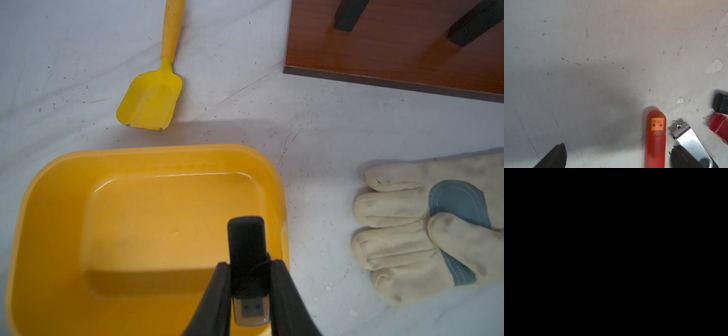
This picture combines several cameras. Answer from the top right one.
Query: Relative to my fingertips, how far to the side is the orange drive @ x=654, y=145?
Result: 2.9 cm right
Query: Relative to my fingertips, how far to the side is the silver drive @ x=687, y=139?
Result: 6.1 cm right
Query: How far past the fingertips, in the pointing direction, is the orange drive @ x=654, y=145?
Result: roughly 2.0 cm
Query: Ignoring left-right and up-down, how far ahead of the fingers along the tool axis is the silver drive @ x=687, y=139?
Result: roughly 2.7 cm
